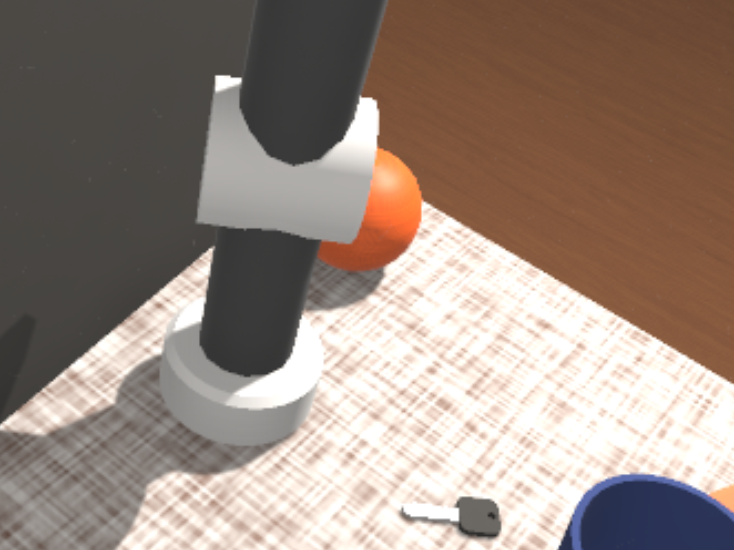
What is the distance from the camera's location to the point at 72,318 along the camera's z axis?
0.501 metres

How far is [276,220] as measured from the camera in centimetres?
43.0

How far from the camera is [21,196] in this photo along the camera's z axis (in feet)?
1.362

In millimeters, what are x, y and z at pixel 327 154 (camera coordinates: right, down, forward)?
(-16, -46, 419)

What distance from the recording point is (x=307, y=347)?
520 millimetres

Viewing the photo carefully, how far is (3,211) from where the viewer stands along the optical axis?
0.409 meters

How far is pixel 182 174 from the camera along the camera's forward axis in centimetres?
53.5

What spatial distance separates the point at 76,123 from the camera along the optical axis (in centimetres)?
42.7

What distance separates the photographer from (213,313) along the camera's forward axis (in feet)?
1.582

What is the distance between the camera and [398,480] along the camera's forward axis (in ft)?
1.697

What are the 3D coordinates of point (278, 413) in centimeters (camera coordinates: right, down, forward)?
(-4.1, 6.4, 49.7)
